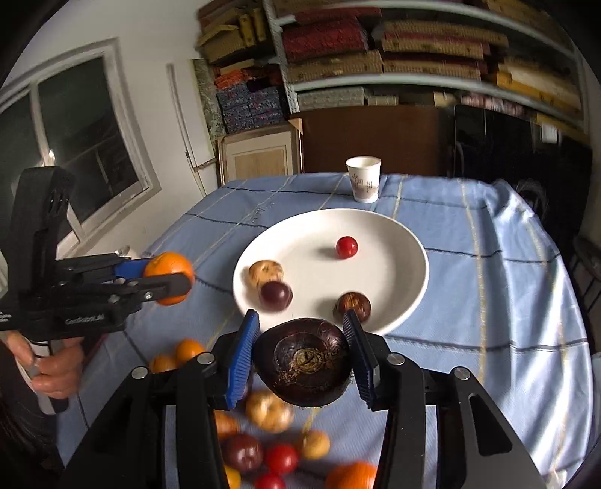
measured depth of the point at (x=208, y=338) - 27 centimetres.
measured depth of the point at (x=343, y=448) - 15 centimetres.
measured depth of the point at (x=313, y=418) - 18 centimetres.
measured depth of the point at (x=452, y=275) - 27 centimetres.
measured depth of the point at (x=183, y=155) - 129 centimetres.
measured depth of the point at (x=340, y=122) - 111 centimetres.
